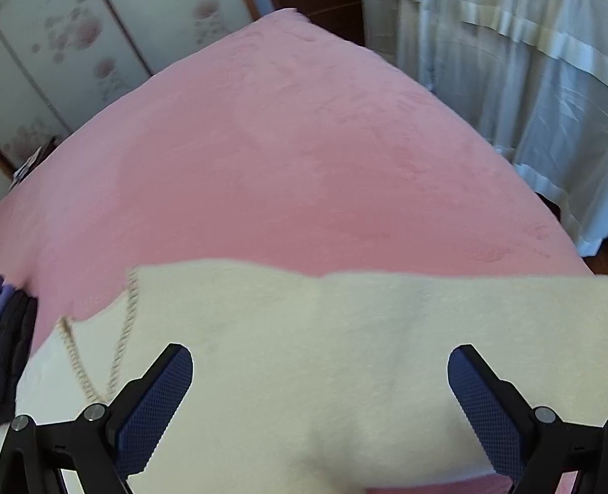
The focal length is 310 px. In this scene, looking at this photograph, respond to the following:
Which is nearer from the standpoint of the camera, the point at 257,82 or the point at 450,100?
the point at 257,82

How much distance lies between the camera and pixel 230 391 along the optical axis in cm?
24.2

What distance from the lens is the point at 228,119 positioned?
0.510 metres

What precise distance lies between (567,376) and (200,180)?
49.7 cm

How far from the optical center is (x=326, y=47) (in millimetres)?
577

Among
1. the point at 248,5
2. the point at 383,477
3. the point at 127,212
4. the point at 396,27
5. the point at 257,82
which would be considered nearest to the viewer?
the point at 383,477

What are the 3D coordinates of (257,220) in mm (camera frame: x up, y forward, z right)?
(30, 347, -53)

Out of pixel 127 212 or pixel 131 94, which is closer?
pixel 127 212

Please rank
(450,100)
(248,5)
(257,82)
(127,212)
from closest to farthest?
(127,212) < (257,82) < (450,100) < (248,5)

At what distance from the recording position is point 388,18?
114.6 cm

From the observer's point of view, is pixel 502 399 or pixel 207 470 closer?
pixel 502 399

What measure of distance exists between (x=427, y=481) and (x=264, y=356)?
0.556 ft

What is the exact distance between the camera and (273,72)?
1.886ft

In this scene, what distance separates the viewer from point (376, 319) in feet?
0.802

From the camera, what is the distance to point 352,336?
9.53 inches

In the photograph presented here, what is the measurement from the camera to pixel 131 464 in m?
0.061

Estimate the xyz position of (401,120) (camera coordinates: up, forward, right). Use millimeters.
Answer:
(169, 373, 128)

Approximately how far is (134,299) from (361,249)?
27.1 cm

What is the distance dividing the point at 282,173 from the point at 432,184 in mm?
180

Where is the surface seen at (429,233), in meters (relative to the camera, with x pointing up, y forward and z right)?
(0.013, 0.276, 0.119)

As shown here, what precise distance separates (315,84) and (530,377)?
1.693ft

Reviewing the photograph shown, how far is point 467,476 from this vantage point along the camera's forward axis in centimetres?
15.6

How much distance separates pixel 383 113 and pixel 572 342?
14.21 inches
